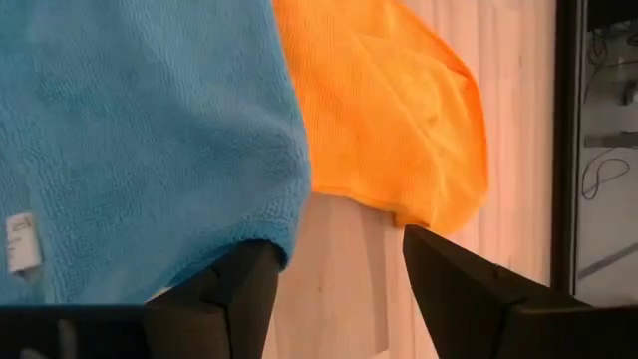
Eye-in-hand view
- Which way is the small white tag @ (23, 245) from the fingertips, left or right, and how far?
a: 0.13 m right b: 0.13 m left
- b
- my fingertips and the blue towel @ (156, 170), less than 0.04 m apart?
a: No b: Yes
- a
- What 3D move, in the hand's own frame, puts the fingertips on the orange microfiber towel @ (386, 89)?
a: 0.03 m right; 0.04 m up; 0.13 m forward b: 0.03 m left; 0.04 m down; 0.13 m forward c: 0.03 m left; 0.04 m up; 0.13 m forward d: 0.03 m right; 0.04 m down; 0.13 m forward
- a
